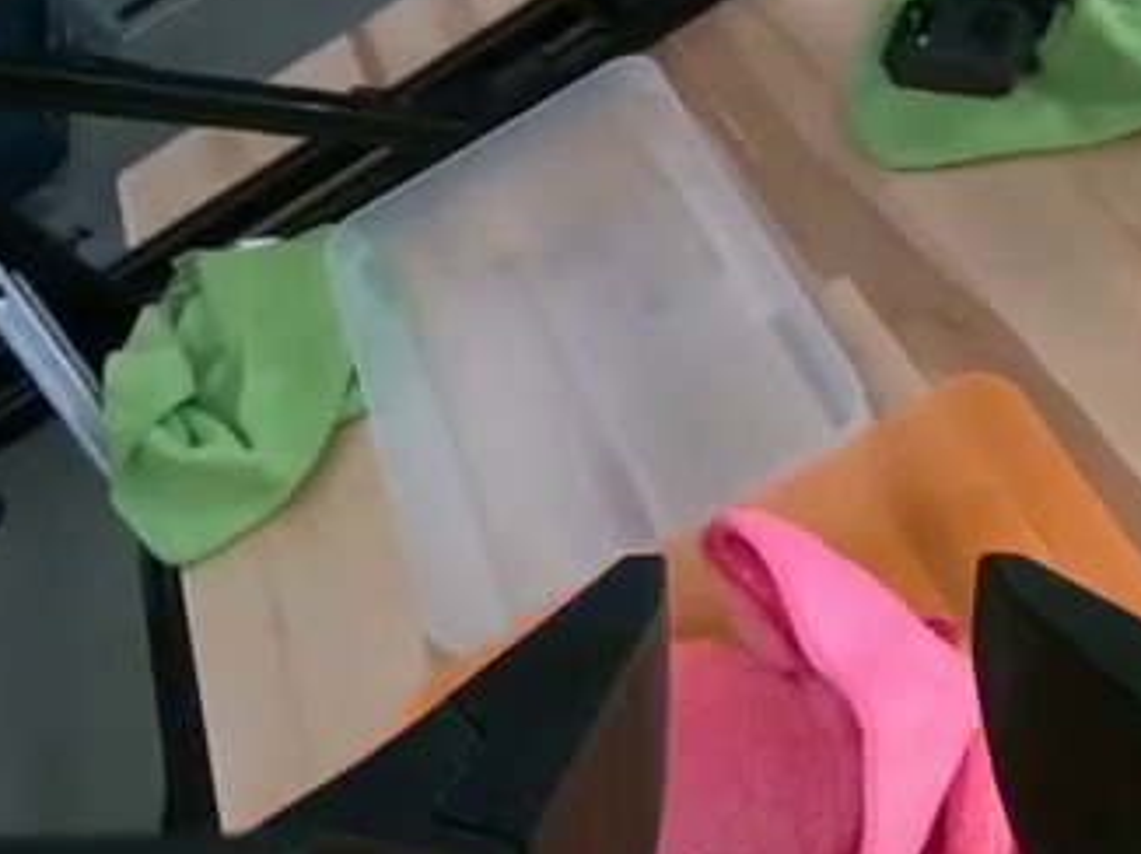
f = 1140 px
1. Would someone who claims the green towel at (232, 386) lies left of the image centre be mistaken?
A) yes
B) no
B
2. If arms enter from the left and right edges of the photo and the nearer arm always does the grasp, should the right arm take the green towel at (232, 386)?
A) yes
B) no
B
